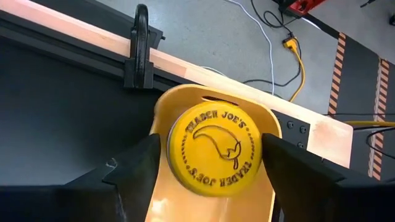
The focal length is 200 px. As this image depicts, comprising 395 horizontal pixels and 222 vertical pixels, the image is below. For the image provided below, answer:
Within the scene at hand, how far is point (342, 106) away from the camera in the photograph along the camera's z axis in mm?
1491

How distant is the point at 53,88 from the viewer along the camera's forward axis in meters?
0.177

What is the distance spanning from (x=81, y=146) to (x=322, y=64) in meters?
1.686

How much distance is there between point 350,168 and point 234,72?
118.4 cm

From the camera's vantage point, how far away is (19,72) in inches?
6.70

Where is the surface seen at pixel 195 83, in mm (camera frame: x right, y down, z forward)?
(-1, -26, 204)

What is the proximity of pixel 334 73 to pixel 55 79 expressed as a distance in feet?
5.852

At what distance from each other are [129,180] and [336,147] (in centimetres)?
31.8

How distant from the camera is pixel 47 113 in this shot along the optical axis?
174 millimetres

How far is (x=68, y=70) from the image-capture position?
0.183 metres

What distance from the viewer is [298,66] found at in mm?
1393

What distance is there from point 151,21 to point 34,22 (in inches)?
39.94

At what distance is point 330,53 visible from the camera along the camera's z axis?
59.47 inches

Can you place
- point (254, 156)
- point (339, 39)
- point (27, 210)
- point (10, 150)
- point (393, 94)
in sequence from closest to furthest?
point (27, 210)
point (254, 156)
point (10, 150)
point (339, 39)
point (393, 94)

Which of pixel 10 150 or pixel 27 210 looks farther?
pixel 10 150

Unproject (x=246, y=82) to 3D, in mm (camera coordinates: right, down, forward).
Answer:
(306, -167, 1236)

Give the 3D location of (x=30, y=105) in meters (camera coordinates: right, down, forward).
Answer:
(-0.143, -0.004, 0.170)

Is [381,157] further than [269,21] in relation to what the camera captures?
Yes

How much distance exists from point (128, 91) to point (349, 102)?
5.933ft

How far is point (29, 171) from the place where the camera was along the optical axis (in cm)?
16.5

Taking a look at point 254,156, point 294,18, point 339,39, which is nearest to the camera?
point 254,156

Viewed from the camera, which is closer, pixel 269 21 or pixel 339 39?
pixel 269 21

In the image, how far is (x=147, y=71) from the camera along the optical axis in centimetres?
18.1
